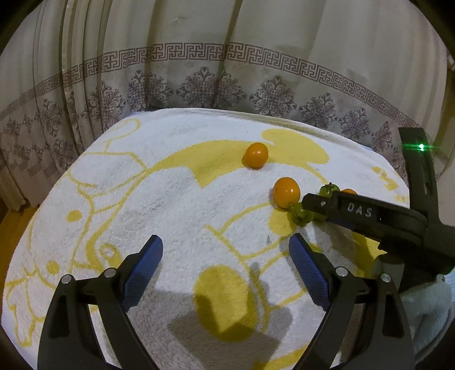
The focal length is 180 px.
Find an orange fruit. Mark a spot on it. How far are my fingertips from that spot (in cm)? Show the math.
Where the fingertips would meet: at (225, 233), depth ≈ 13.1 cm
Orange fruit: at (286, 190), depth ≈ 20.1 cm
Forward = object depth − fingertip depth = 20.1 − 13.1 = 7.0 cm
Right of the fingertips ≈ 7.4 cm
Down from the fingertips ≈ -3.1 cm
Distance = √(forward² + right² + down²) = √(7.0² + 7.4² + (-3.1)²) = 10.6 cm
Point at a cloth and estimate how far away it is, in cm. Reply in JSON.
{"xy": [226, 301], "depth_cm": 12.9}
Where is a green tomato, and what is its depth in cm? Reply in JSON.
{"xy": [301, 216], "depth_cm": 18.8}
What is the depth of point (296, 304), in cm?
13.0
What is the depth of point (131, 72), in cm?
34.9
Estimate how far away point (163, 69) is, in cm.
36.6
